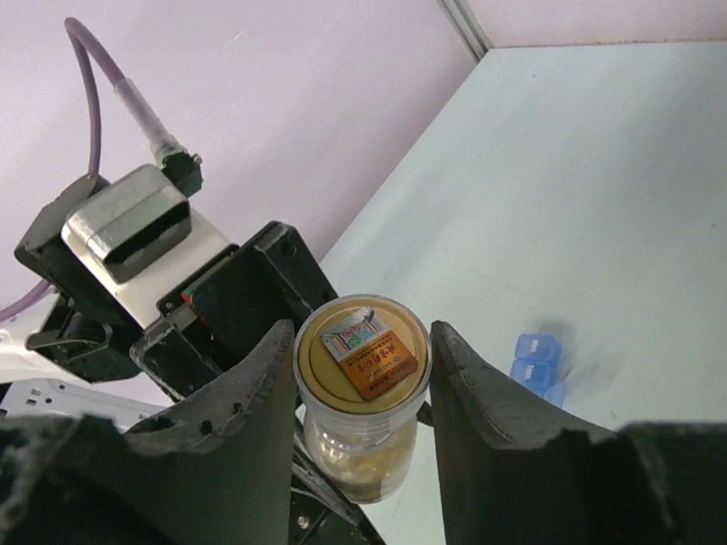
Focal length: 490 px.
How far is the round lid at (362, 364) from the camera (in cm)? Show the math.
True size ≈ 3.5 cm
Opposite edges: (362, 295), (362, 413)
Size in the image = 413 - 295 = 118 px
Distance = focal length · true size / size in the image = 490 · 3.5 / 118 = 14.5 cm
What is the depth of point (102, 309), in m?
0.30
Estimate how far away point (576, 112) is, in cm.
67.8
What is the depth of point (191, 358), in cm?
21.4
